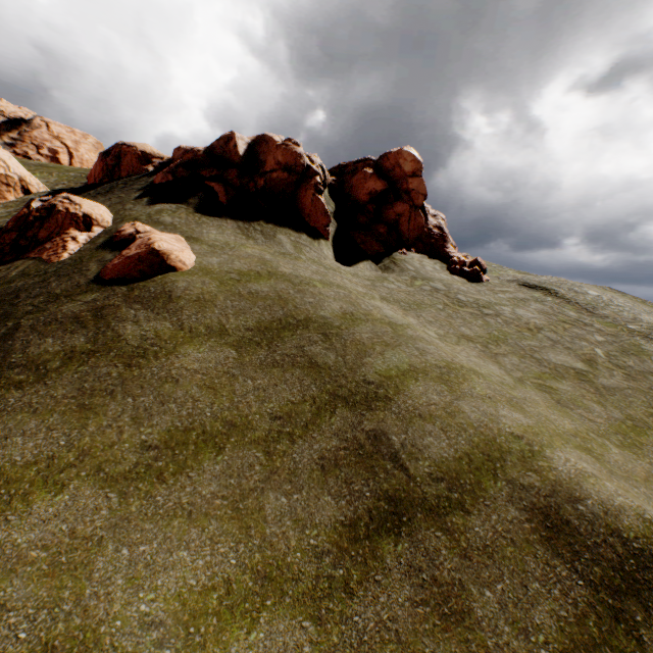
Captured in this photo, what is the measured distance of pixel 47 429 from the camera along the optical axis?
7250 mm

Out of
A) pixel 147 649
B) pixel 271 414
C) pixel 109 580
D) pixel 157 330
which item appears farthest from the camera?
pixel 157 330

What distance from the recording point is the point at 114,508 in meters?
6.41

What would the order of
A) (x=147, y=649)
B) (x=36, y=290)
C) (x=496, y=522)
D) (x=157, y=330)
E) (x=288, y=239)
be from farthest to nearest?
(x=288, y=239), (x=36, y=290), (x=157, y=330), (x=496, y=522), (x=147, y=649)

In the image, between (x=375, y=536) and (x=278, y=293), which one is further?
(x=278, y=293)

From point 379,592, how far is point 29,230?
1927 cm

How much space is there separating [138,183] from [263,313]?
17.5 meters

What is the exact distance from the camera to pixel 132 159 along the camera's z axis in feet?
83.8

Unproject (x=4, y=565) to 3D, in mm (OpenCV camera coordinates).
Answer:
(-5257, 3907, 5332)

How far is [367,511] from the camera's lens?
7148 mm

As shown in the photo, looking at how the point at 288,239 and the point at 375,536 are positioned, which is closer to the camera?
the point at 375,536

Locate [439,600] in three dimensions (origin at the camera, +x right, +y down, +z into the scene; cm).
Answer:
(208, 505, 602)

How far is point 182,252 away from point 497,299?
19.5 meters

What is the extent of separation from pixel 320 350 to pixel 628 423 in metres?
12.4

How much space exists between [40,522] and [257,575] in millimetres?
4050

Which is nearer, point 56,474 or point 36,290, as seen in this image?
point 56,474

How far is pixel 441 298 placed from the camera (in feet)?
65.6

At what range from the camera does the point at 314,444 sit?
838cm

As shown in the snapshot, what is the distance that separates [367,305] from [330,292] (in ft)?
5.77

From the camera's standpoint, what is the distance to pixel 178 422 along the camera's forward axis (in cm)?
806

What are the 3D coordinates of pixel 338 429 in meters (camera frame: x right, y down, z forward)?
(0.32, 2.75, 8.77)

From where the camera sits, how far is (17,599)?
504cm

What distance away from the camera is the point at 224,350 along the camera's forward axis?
1013cm
